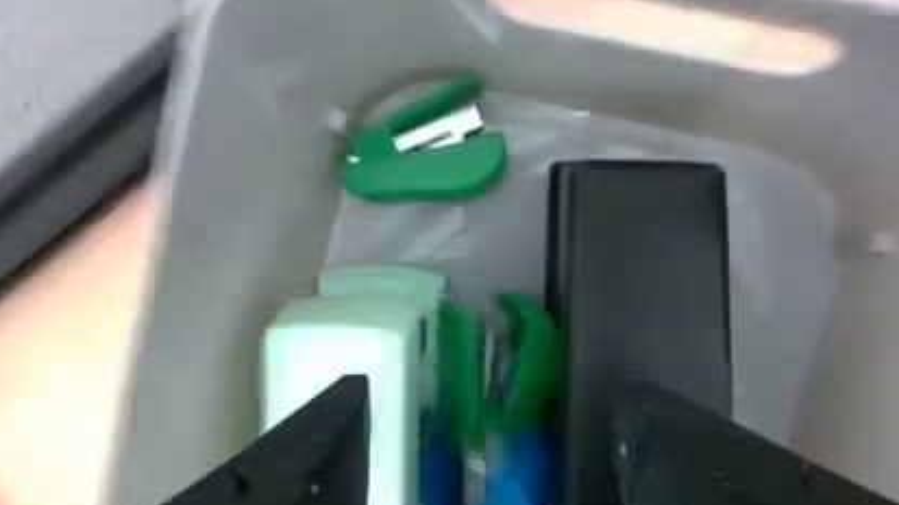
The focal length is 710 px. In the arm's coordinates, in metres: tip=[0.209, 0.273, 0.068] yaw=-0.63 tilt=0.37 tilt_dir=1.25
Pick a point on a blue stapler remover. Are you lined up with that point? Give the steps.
Blue stapler remover: pixel (479, 497)
Spot straight below the gripper: (493, 360)
Gap right in the image ≈ -0.002 m
Gap up in the image ≈ -0.023 m
Image right, in the arm's axes = (cos(yaw), sin(yaw)) = (cos(-0.63), sin(-0.63)) = (0.808, -0.589)
Image up, in the arm's axes = (-sin(yaw), cos(yaw)) = (0.589, 0.808)
Move = gap right * image right + gap up * image up = -0.002 * (0.808, -0.589) + (-0.023) * (0.589, 0.808) = (-0.015, -0.017) m
New position = tip + move = (0.209, 0.273) + (-0.015, -0.017) = (0.194, 0.256) m
Distance to move = sqrt((-0.015)^2 + (-0.017)^2) = 0.023 m
Lined up (within 0.02 m)? 0.023 >= 0.02, so no
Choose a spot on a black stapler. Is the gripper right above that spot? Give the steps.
Black stapler: pixel (638, 312)
Spot straight below the gripper: (493, 360)
Gap right in the image ≈ 0.026 m
Gap up in the image ≈ 0.013 m
Image right, in the arm's axes = (cos(yaw), sin(yaw)) = (cos(-0.63), sin(-0.63)) = (0.808, -0.589)
Image up, in the arm's axes = (-sin(yaw), cos(yaw)) = (0.589, 0.808)
Move = gap right * image right + gap up * image up = 0.026 * (0.808, -0.589) + 0.013 * (0.589, 0.808) = (0.029, -0.005) m
New position = tip + move = (0.209, 0.273) + (0.029, -0.005) = (0.238, 0.268) m
Distance to move = sqrt(0.029^2 + (-0.005)^2) = 0.029 m
Lined up (within 0.02 m)? 0.029 >= 0.02, so no
